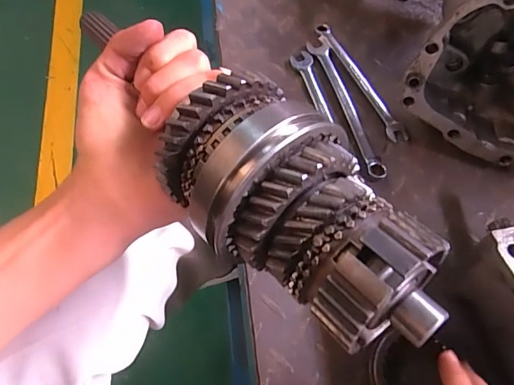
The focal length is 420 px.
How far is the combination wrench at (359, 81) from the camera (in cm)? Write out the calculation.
Edges: (319, 24), (399, 139)
Actual size across the line of sight ~ 14.4 cm
Size in the image = sqrt((399 - 319)**2 + (139 - 24)**2) = 140 px
Distance from the camera = focal length * actual size / size in the image = 420 * 14.4 / 140 = 43.2 cm
